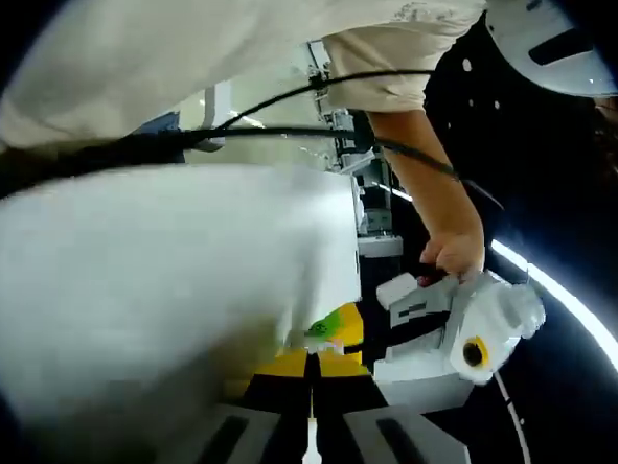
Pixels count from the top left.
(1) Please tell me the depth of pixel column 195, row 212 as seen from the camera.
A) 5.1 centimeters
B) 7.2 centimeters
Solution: B
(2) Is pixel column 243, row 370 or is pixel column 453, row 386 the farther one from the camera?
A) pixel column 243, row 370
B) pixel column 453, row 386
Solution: B
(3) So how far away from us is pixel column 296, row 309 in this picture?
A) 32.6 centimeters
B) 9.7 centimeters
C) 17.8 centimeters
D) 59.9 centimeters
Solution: C
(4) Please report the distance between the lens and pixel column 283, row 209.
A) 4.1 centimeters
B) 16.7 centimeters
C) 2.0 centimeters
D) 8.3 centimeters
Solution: B
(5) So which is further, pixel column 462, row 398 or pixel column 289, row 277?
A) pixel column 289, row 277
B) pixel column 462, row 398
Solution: B
